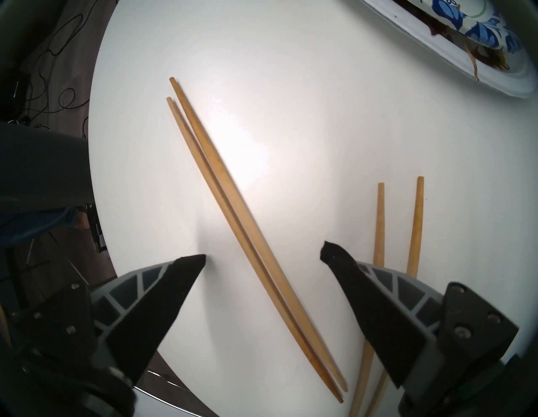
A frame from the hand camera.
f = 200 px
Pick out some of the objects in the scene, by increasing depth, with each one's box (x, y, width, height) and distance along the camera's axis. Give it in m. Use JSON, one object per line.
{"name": "wooden chopstick", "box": [364, 176, 60, 241], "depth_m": 0.113}
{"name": "wooden chopstick", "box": [349, 183, 36, 234], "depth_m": 0.119}
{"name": "wooden chopstick", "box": [170, 77, 178, 315], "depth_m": 0.121}

